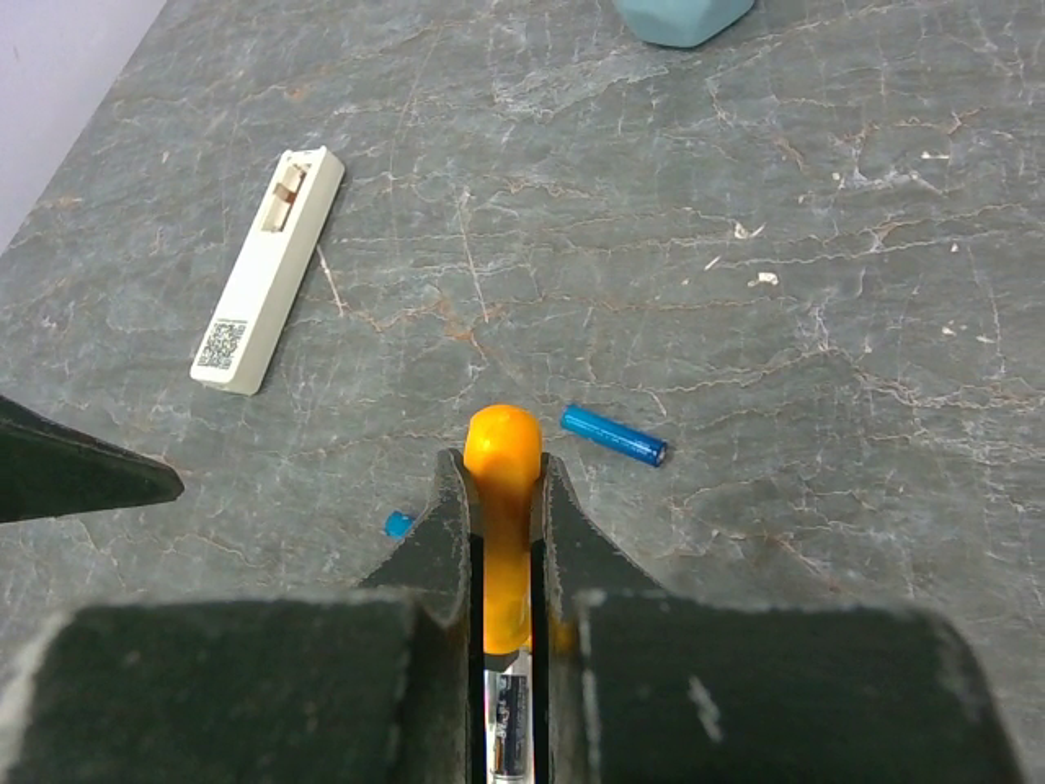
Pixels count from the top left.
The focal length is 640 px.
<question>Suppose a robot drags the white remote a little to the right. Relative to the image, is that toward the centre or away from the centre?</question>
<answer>Toward the centre</answer>
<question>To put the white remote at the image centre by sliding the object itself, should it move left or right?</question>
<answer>Right</answer>
